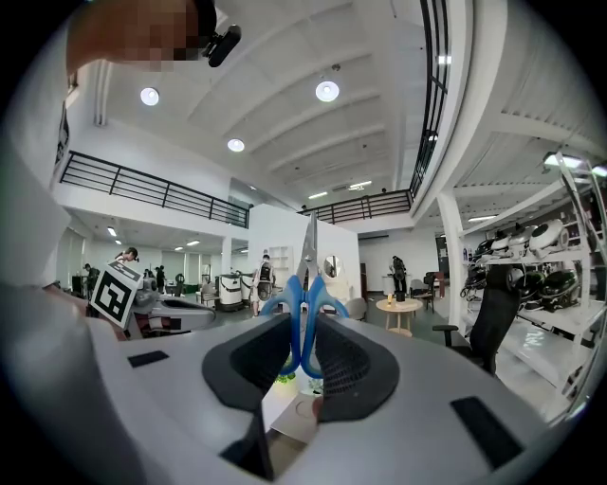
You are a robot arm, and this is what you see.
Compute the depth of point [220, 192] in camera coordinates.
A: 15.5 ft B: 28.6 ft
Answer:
A
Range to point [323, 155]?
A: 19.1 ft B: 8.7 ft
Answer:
A
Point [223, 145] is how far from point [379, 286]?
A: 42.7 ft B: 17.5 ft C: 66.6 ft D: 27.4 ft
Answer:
D
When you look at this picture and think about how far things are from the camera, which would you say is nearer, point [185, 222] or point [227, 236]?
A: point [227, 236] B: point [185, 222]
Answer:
B
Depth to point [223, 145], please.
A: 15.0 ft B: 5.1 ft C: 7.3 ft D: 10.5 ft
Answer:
A
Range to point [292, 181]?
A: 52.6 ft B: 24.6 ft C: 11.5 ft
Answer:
B
